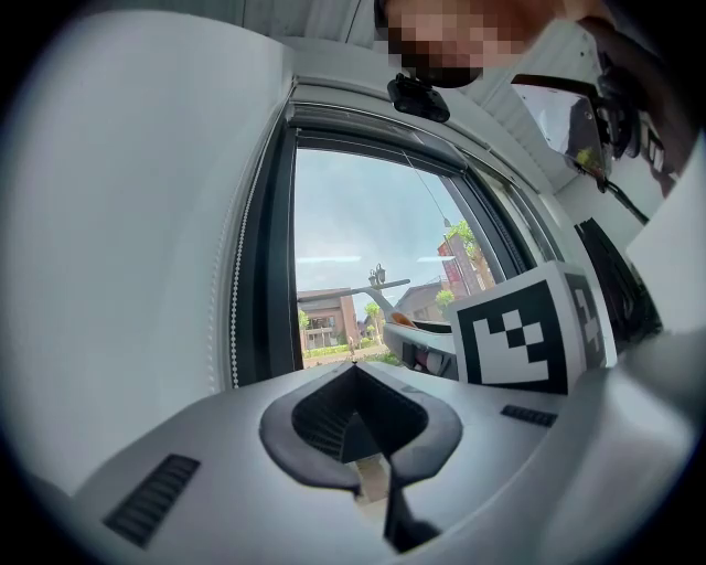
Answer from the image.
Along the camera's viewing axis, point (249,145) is 215 millimetres out.
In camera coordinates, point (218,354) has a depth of 137 millimetres.
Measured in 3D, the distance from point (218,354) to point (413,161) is 833 millimetres.
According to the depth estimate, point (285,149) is 354 millimetres from the camera.
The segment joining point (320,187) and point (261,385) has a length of 522 millimetres.
